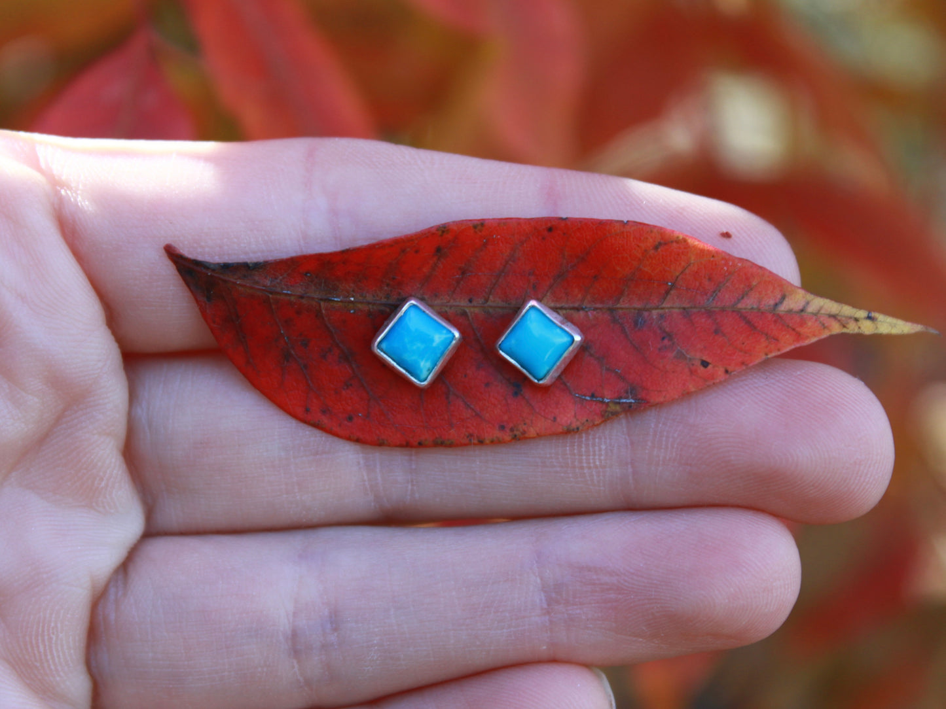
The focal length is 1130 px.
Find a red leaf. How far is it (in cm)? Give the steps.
Position in the image: (478, 291)
Edge pixels: (218, 337), (916, 325)
Apparent size = √((916 - 218)² + (337 - 325)²) = 698 px
True size ≈ 7.1 cm
Distance from the camera = focal length · true size / apparent size = 1130 · 7.1 / 698 = 11.5 cm
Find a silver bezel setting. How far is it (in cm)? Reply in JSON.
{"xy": [397, 366], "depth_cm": 11.3}
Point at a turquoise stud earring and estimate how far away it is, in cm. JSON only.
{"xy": [416, 342], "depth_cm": 11.2}
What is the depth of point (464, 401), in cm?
11.5
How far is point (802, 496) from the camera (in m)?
0.11
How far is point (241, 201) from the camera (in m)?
0.12
